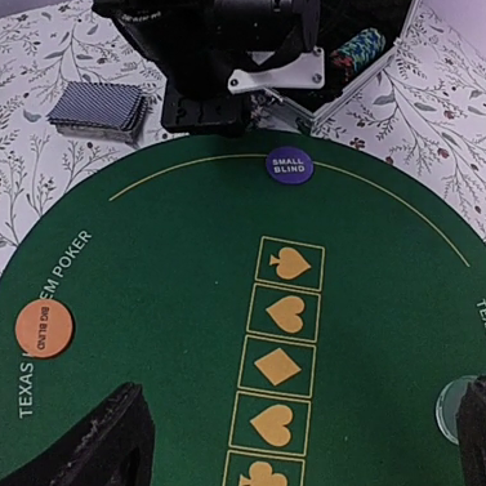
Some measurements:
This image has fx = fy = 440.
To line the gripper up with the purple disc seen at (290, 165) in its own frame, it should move 8 mm to the left and 80 mm down.
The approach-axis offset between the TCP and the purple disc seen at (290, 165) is 332 mm.
